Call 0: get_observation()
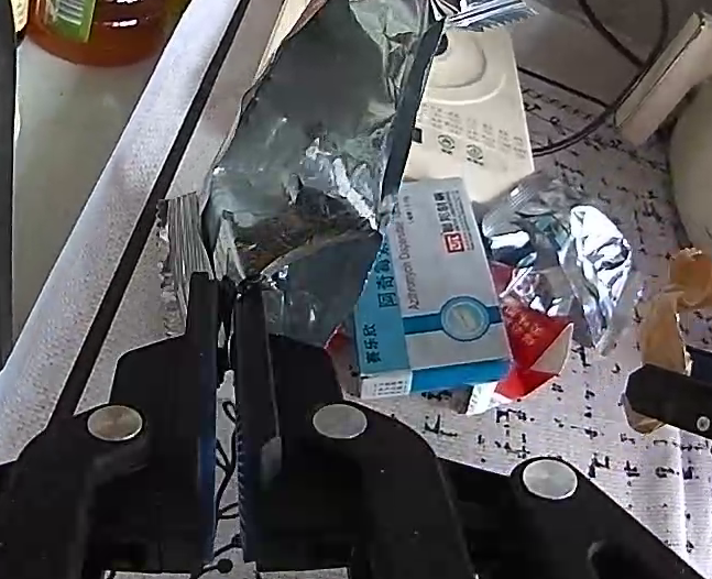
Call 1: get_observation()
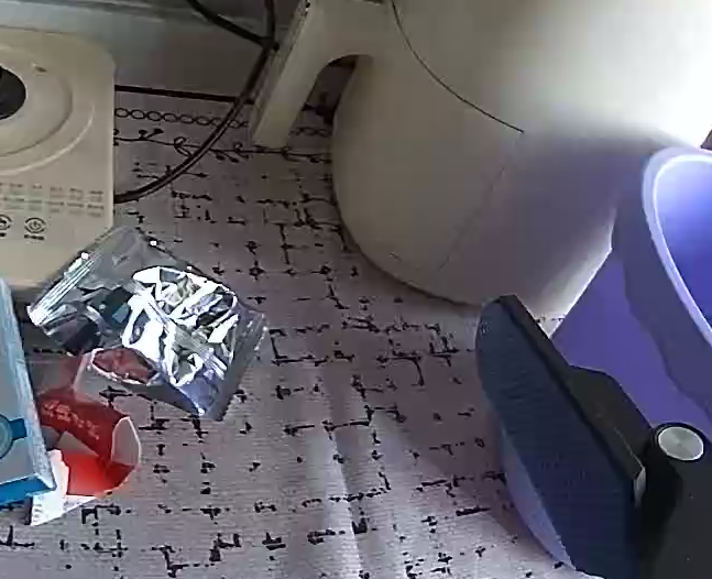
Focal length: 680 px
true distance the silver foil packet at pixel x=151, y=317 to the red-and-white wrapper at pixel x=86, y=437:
2.5 in
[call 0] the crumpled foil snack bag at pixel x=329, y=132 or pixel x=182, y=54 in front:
the crumpled foil snack bag at pixel x=329, y=132
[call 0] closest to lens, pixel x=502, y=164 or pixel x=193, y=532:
pixel x=193, y=532
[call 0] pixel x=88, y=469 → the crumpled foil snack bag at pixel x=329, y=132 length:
3.0 in
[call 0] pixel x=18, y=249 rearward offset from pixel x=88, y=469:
7.5 in
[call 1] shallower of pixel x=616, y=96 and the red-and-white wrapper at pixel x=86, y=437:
the red-and-white wrapper at pixel x=86, y=437
